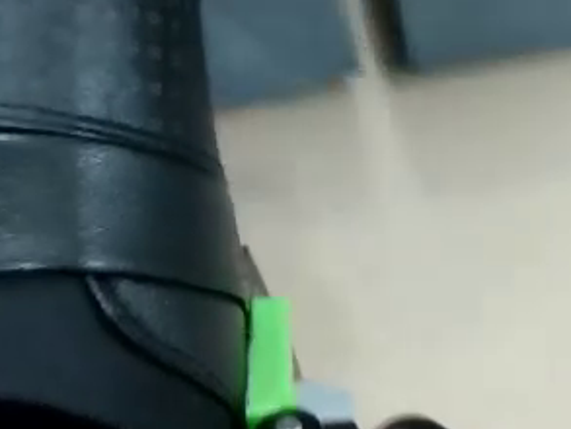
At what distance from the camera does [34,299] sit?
0.311 ft

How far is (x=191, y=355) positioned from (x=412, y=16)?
0.274m

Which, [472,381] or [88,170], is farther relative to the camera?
[472,381]

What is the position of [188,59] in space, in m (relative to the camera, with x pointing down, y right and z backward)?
(-0.026, -0.017, -0.118)

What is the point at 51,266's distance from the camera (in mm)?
96

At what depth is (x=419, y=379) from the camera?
400 mm

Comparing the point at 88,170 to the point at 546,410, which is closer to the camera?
the point at 88,170

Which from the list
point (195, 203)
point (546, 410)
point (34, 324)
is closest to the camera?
point (34, 324)

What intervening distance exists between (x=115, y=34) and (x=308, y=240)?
30.2cm

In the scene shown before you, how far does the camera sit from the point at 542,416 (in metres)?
0.400

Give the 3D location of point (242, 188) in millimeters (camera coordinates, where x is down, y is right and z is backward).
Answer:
(-15, -24, -404)

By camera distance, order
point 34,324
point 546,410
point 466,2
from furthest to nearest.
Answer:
1. point 546,410
2. point 466,2
3. point 34,324

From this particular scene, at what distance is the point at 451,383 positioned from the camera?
0.400 m

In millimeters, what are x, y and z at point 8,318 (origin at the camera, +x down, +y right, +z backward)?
(15, -38, -93)

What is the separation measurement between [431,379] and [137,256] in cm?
32.8

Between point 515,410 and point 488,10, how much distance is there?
0.230 metres

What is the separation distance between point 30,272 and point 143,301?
1.7cm

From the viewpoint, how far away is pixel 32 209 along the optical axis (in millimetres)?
96

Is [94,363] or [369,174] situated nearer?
[94,363]

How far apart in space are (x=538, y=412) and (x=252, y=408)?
335 mm

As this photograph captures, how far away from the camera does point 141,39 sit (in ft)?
0.359

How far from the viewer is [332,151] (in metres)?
0.405

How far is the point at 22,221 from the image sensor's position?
9.5 cm
